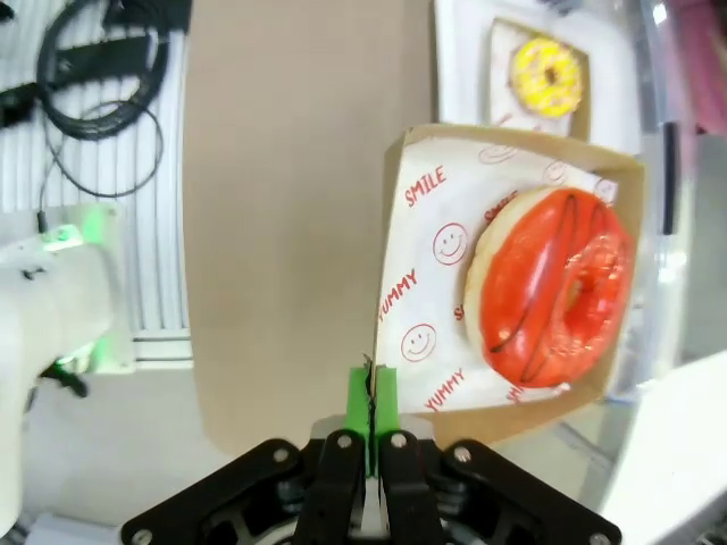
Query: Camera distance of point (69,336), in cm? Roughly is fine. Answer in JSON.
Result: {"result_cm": 36}
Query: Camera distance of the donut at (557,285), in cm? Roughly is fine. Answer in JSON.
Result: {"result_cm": 15}
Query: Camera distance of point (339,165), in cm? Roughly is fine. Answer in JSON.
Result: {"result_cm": 40}
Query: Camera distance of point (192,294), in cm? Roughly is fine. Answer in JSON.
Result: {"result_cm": 39}
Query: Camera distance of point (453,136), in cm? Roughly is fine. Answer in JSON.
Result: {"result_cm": 15}
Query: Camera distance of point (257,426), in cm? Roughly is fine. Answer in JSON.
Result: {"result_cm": 43}
